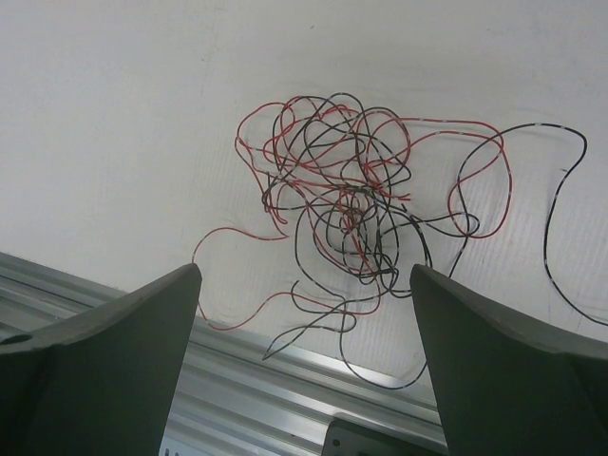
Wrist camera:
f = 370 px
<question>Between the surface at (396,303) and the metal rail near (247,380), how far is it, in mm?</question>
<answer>152</answer>
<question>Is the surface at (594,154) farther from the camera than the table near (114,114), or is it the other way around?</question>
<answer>table near (114,114)</answer>
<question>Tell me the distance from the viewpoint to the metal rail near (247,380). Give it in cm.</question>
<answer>33.3</answer>
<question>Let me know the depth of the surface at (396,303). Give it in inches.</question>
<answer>11.4</answer>
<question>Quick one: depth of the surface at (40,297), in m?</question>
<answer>0.392</answer>
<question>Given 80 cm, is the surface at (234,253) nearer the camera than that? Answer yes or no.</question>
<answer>Yes</answer>
